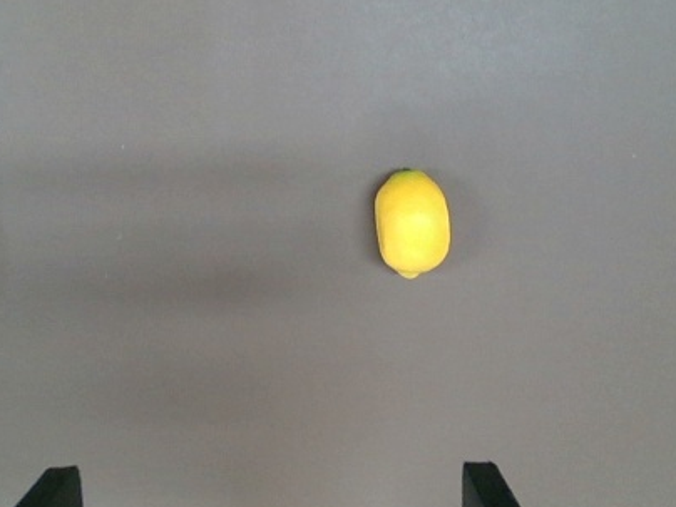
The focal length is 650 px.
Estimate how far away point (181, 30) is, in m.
0.542
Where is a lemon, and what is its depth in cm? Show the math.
Pixel: (409, 203)
Edge pixels: (412, 169), (412, 278)
Span in the image = 278 - 169 = 109 px
True span ≈ 9.1 cm
Distance = focal length · true span / span in the image = 650 · 9.1 / 109 = 54.3 cm
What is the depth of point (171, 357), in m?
0.614
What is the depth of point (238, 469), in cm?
64.0
